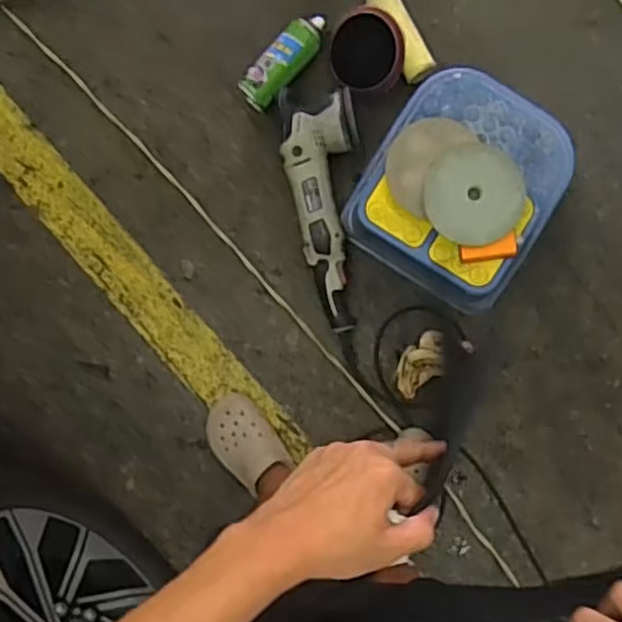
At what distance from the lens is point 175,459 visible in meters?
1.320

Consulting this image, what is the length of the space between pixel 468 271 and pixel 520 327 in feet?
0.892

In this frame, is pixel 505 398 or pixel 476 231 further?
pixel 505 398

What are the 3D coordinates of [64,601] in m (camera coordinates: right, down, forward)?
(-0.362, 0.428, 1.044)

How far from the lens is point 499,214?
1.010 meters

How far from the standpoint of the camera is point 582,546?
1247mm

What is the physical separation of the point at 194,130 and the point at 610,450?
0.950 meters

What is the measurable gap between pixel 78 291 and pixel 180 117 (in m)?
0.362

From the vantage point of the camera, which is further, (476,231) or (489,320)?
(489,320)

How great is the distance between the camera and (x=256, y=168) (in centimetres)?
130.5

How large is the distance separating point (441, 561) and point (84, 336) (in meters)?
0.772

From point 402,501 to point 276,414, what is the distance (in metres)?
0.846

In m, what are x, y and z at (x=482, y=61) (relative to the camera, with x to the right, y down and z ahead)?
(0.309, -0.444, 1.291)

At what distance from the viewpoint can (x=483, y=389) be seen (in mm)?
1265

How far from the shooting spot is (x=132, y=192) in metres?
1.334

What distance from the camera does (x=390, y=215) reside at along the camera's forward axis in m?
1.060

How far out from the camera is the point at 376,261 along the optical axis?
4.225 feet

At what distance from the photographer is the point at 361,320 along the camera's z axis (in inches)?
50.80

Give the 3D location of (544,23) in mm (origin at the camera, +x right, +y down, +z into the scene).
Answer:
(413, -503, 1270)

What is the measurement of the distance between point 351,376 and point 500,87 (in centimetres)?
54.8
